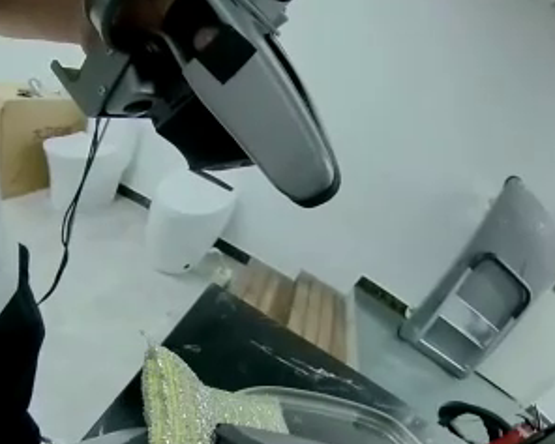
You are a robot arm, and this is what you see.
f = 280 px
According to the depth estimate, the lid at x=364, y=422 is 17 cm from the camera.
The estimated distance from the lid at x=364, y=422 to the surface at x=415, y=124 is 177 cm.
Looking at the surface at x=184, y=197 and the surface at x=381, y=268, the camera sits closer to the surface at x=184, y=197.
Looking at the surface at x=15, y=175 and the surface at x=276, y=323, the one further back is the surface at x=15, y=175.
